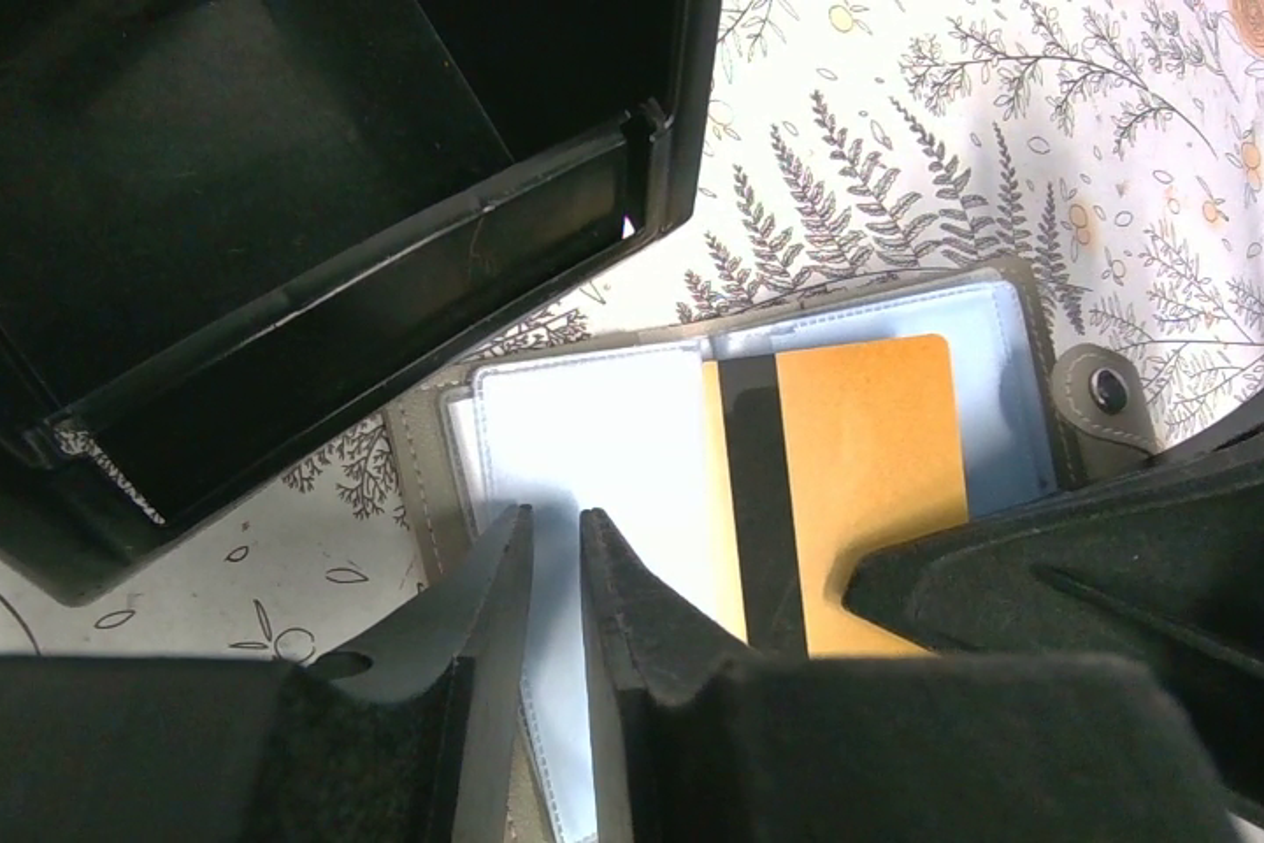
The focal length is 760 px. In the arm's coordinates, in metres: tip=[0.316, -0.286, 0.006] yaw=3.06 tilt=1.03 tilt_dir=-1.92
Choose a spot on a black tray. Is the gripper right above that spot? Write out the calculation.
Black tray: pixel (258, 264)
Spot straight below the gripper: (544, 523)
Offset right in the picture ≈ -0.056 m
Offset up in the picture ≈ 0.048 m
Picture right, in the arm's axes = (cos(yaw), sin(yaw)) = (cos(3.06), sin(3.06)) = (-0.997, 0.082)
Picture up, in the arm's axes = (-sin(yaw), cos(yaw)) = (-0.082, -0.997)
Move = offset right × picture right + offset up × picture up = -0.056 × (-0.997, 0.082) + 0.048 × (-0.082, -0.997) = (0.052, -0.052) m
Goal = tip + move = (0.316, -0.286) + (0.052, -0.052) = (0.368, -0.338) m
Length of the move = √(0.052² + (-0.052)²) = 0.074 m
Lined up (within 0.02 m)? 0.074 ≥ 0.02, so no
